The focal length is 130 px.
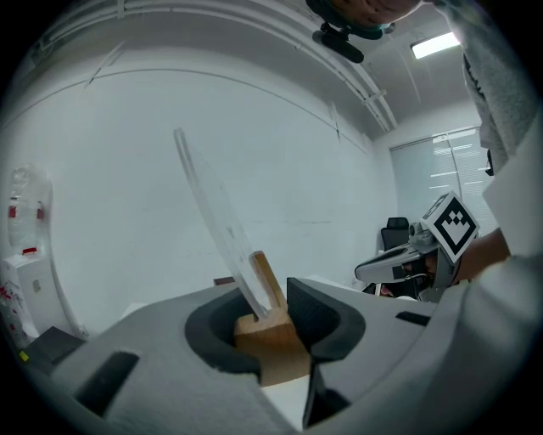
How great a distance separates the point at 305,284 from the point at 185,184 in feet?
2.202

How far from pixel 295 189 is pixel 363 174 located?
123.9 cm

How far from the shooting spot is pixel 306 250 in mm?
906

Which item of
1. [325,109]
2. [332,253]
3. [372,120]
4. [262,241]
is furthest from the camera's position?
[372,120]

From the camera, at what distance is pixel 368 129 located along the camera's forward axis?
5.882 feet

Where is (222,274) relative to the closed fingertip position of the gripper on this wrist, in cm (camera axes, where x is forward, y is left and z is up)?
(51.5, 26.8, -26.0)

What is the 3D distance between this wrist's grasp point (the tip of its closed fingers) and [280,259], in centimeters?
72.6

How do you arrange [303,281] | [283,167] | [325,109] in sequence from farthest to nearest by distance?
1. [325,109]
2. [283,167]
3. [303,281]

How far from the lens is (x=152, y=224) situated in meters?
0.468

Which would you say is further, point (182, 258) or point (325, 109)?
point (325, 109)

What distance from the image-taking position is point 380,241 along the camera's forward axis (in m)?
1.696

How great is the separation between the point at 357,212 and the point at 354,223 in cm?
14.6

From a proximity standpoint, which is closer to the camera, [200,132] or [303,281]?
[303,281]

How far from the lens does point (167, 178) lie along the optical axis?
1.660 feet

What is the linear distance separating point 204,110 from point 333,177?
1127 mm

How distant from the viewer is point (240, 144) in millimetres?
691

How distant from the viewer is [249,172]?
2.353ft

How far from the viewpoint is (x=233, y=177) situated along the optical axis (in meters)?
0.671

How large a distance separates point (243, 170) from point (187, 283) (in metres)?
0.674

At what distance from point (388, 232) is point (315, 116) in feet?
5.820

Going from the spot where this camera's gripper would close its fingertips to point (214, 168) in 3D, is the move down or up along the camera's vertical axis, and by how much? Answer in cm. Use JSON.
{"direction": "up", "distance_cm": 30.5}

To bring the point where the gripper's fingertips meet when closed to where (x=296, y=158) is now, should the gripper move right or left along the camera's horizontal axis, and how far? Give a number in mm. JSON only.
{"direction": "right", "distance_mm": 176}

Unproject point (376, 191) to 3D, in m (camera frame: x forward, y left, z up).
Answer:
(1.640, -1.620, 0.382)

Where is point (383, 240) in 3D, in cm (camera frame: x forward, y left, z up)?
(146.6, -160.1, -34.0)

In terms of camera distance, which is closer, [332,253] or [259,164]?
[259,164]

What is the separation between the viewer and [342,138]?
124.4 centimetres

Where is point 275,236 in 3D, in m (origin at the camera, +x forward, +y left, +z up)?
(0.787, -0.023, -0.127)
